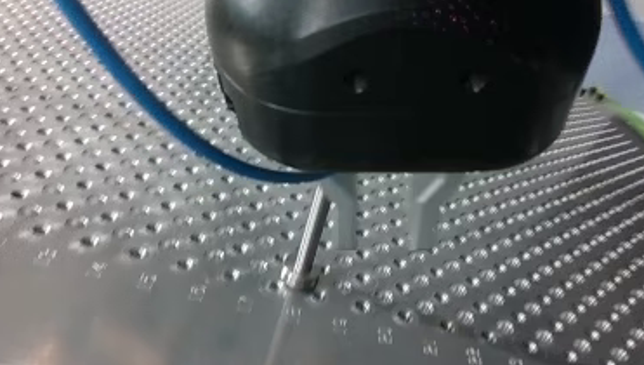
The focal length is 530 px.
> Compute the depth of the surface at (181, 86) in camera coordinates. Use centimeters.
40.2 cm
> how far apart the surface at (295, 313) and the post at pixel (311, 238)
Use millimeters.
32 mm
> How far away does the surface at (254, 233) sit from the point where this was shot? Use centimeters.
26.0 cm
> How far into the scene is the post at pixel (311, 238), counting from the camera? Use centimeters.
22.7 cm
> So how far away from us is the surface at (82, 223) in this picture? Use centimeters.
23.7 cm
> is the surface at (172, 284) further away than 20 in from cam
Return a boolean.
false
